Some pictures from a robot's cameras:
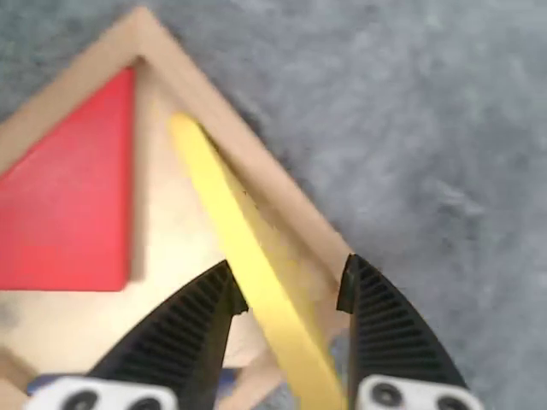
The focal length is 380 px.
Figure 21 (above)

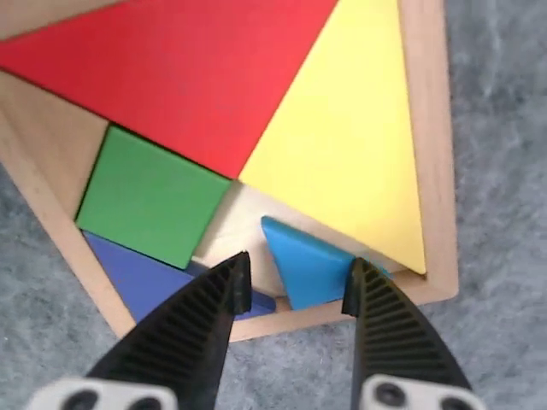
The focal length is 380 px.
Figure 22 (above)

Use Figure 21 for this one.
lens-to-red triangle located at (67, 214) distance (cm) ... 11
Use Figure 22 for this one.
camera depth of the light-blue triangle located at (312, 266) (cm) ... 12
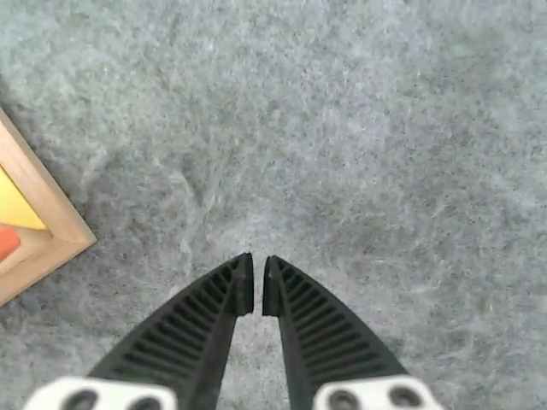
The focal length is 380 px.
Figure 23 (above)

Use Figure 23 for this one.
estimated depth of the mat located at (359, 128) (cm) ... 17
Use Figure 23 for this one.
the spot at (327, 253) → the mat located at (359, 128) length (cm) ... 6
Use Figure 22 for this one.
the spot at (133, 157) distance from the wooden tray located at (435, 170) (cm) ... 8
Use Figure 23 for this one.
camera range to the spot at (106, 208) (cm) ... 16
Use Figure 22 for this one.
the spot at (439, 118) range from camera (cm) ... 10
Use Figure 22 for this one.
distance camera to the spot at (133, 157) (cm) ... 11
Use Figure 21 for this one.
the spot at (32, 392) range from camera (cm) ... 13
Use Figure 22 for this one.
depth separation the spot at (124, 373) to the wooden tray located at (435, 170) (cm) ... 3
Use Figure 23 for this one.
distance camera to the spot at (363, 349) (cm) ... 9
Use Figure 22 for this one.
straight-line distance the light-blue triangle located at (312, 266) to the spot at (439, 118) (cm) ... 6
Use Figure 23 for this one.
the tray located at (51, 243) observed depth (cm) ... 16
